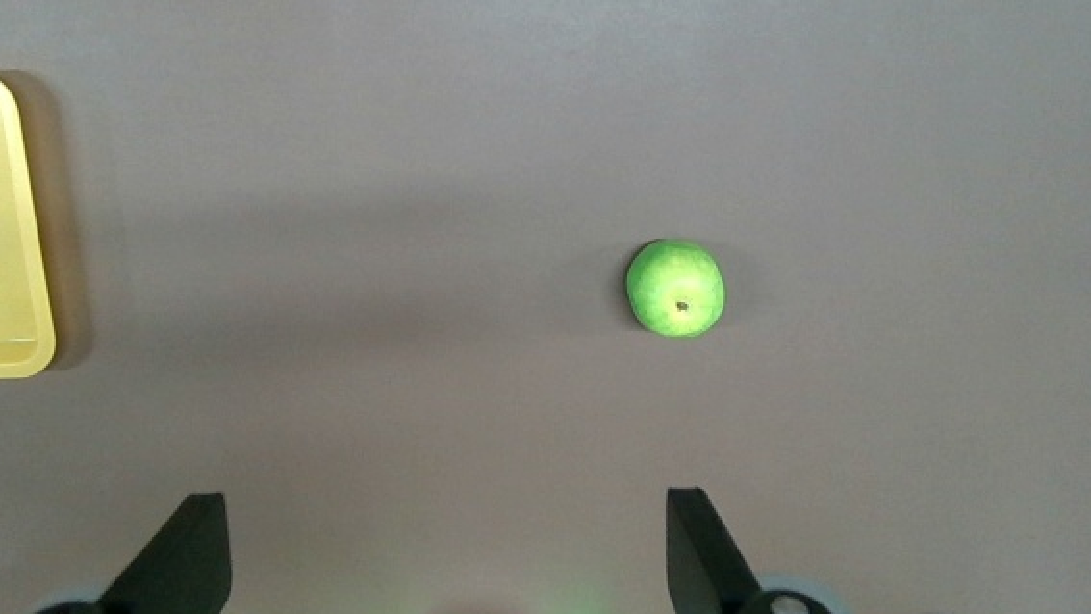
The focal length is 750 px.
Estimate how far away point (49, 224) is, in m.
0.645
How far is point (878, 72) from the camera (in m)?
0.615
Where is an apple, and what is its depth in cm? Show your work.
Pixel: (674, 283)
Edges: (626, 287), (724, 287)
Span in the image = 724 − 626 = 98 px
Physical span ≈ 7.7 cm
Distance from the camera = focal length × physical span / span in the image = 750 × 7.7 / 98 = 58.9 cm
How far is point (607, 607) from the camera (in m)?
0.727
